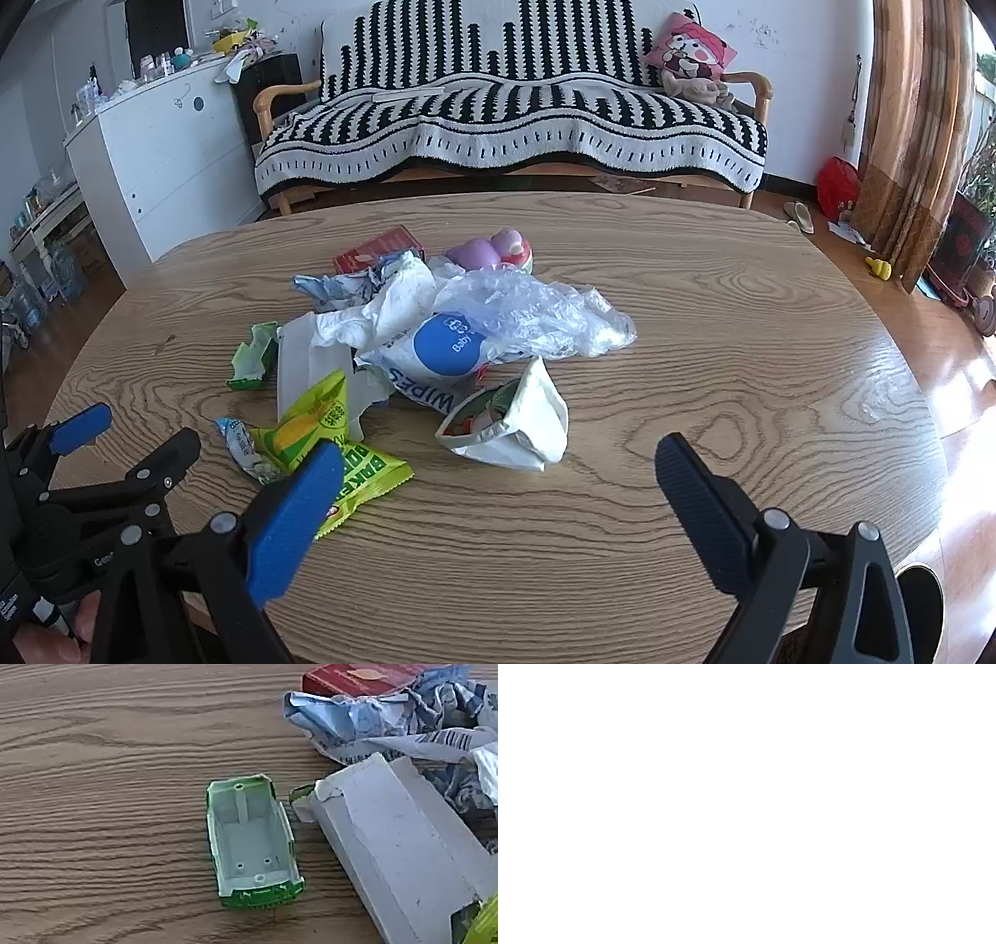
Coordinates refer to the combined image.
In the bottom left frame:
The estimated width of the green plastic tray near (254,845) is 4 centimetres.
